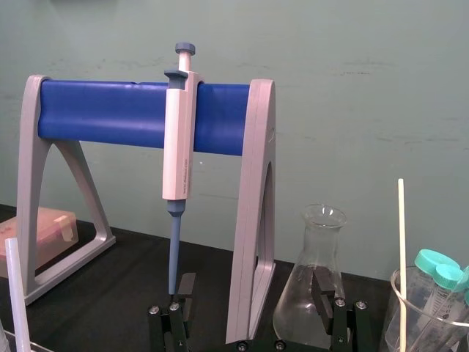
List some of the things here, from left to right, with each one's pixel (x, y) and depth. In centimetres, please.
1. white plastic stick: [14, 273]; 17.7 cm
2. pink plastic box: [57, 231]; 45.7 cm
3. white pipette: [182, 90]; 25.7 cm
4. blue pipette stand: [231, 119]; 27.6 cm
5. glass beaker: [296, 318]; 28.9 cm
6. glass beaker: [418, 320]; 24.2 cm

